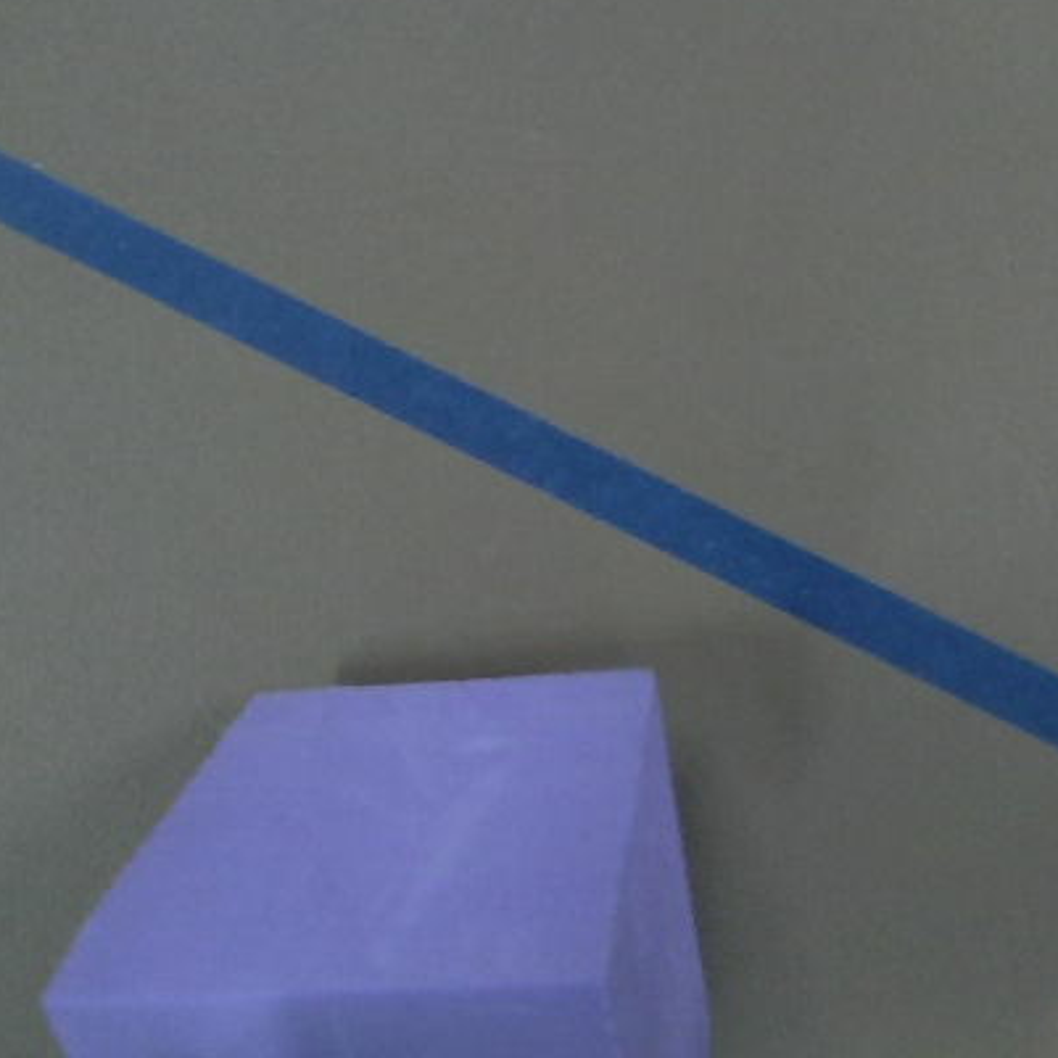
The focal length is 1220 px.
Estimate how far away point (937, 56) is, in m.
0.183
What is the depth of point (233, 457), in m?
0.192
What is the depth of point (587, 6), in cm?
18.6
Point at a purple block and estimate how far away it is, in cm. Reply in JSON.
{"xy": [412, 871], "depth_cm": 12.7}
